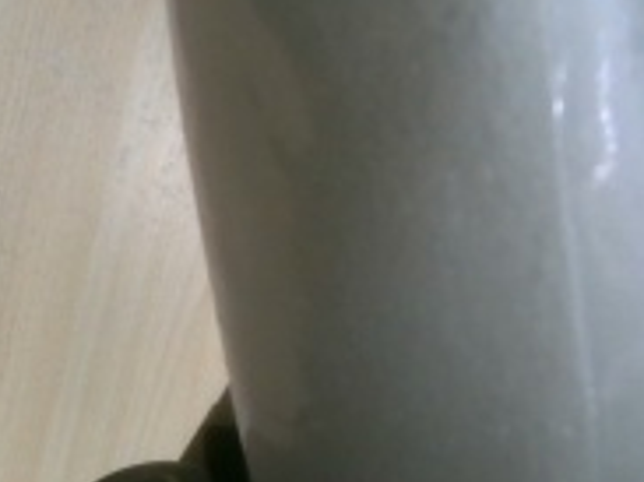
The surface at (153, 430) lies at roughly 0.298 m from the camera.
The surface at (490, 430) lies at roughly 0.060 m from the camera.
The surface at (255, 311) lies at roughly 0.069 m from the camera.
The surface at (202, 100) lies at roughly 0.071 m from the camera.
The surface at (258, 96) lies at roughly 0.067 m from the camera.
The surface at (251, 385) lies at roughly 0.071 m from the camera.
